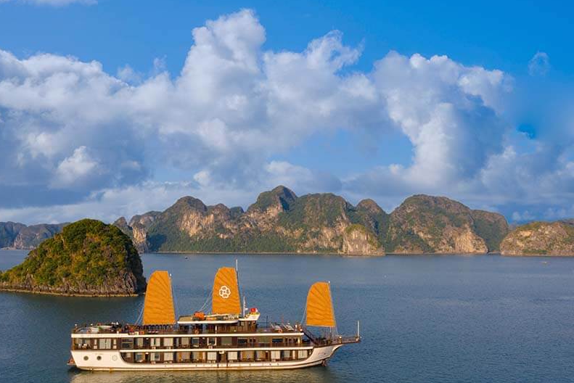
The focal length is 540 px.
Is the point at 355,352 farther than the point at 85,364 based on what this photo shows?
Yes

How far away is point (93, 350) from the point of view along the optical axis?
2310 inches

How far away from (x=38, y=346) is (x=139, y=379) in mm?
22447

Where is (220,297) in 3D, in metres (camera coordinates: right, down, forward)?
(-7.99, 12.67, 63.94)

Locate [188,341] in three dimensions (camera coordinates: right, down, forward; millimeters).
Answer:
(-11226, 17079, 60511)

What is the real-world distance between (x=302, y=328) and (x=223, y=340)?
11.9 m

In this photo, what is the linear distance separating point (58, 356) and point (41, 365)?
14.8 ft

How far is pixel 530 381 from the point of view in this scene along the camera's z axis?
5776 cm

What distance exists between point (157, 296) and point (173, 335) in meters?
5.01

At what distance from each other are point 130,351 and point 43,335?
2584cm

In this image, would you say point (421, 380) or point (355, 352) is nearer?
point (421, 380)

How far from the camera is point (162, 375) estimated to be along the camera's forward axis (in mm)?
57468

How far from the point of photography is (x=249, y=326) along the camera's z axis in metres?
62.2

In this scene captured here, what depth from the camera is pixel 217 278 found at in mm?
64247

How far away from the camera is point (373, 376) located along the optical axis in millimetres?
58437

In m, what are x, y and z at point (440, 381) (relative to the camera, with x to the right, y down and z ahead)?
(15.87, 19.82, 56.74)

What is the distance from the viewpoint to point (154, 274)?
204 feet

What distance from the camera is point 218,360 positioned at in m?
60.0

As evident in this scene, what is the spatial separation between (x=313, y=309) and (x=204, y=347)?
44.8ft

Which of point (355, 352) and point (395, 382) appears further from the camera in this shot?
point (355, 352)

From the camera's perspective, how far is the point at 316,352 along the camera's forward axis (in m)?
61.2
